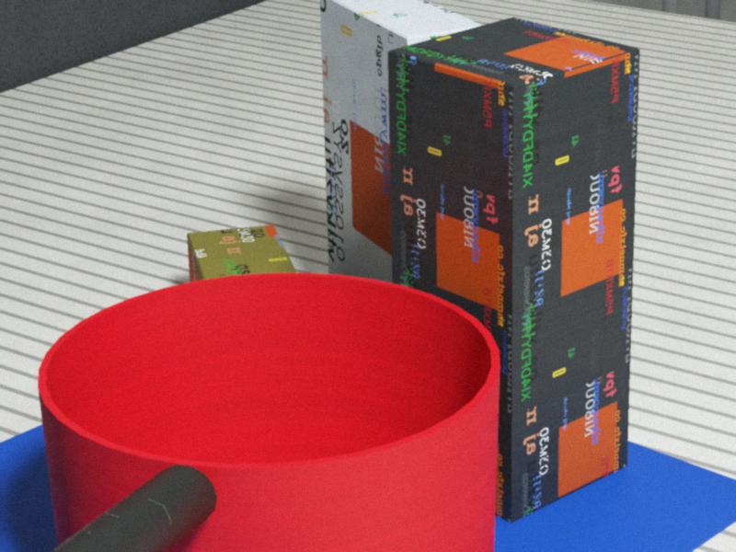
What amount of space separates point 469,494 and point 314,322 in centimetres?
13.7

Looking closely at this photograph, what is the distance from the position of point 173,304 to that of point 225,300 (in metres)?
0.022

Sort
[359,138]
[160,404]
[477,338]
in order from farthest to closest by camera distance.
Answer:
[359,138]
[160,404]
[477,338]

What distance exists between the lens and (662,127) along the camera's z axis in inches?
50.35

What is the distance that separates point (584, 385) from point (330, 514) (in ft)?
0.601

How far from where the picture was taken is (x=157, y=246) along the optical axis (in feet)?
3.622

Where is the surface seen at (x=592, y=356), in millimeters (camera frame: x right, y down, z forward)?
(92, 33, 809)

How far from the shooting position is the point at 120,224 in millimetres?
1136

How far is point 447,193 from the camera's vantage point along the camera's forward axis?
777 millimetres

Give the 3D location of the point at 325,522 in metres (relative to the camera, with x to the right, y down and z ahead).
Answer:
(-0.014, 0.083, 0.662)

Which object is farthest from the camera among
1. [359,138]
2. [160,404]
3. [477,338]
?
[359,138]

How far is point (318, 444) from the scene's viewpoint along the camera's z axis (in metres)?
0.831

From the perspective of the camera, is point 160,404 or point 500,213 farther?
point 160,404

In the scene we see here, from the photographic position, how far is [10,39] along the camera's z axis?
1.390 m

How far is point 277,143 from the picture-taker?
4.158 ft

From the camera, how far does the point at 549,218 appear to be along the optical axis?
0.767 meters

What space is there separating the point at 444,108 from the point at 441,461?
0.154 m

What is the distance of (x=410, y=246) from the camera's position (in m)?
0.803

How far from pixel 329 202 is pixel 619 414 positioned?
217mm

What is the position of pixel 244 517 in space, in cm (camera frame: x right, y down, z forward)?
(-4.1, 8.1, 65.9)

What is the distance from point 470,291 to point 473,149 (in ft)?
0.196
